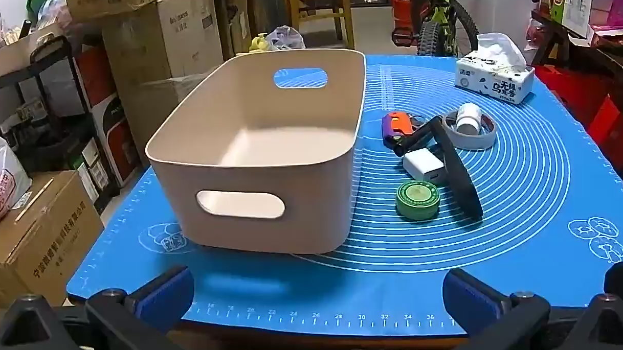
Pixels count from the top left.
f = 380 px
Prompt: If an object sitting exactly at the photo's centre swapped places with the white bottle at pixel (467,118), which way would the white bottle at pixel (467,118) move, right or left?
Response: left

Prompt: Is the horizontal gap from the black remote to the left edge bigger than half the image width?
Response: yes

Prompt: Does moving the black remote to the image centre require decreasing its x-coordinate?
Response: yes

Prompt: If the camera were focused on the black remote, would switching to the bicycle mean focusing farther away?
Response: yes

